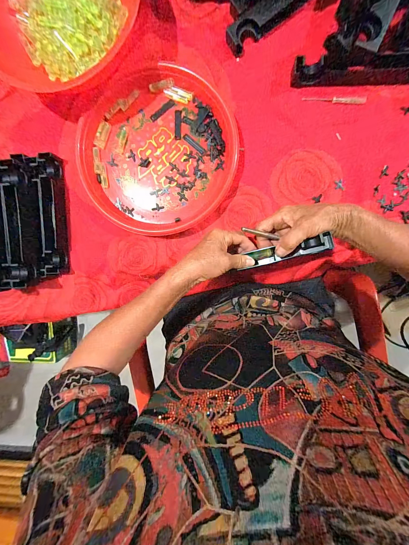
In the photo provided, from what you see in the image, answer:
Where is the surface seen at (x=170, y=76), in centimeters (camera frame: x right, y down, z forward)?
(-5.3, -30.5, 36.8)

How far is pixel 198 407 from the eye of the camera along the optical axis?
210mm

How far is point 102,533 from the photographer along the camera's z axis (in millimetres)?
151

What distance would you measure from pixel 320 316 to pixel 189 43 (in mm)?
495

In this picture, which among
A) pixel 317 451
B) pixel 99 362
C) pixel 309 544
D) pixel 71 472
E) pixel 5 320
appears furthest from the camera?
pixel 5 320

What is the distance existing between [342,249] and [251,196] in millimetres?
171

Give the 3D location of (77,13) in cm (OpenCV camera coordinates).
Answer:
(-18.9, -38.5, 35.0)

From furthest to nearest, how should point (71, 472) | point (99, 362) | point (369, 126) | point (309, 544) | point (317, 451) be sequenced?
1. point (369, 126)
2. point (99, 362)
3. point (71, 472)
4. point (317, 451)
5. point (309, 544)

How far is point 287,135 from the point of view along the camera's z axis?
1.219 feet

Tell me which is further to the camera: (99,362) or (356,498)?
(99,362)

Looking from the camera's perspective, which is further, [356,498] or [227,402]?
[227,402]

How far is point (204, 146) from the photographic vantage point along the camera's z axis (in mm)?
384

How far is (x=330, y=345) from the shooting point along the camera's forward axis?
10.26 inches

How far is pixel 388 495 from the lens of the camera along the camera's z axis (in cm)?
14.4

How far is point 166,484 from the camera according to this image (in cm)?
17.2

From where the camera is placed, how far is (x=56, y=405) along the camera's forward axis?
10.04 inches

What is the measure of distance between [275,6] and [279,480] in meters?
0.564

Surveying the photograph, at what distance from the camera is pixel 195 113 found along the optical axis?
379 millimetres

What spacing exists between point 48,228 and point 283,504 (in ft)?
1.496

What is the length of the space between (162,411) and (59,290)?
1.039ft

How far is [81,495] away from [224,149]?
1.445 ft

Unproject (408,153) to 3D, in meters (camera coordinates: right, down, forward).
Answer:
(0.311, -0.181, 0.359)

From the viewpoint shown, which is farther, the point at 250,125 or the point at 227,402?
the point at 250,125
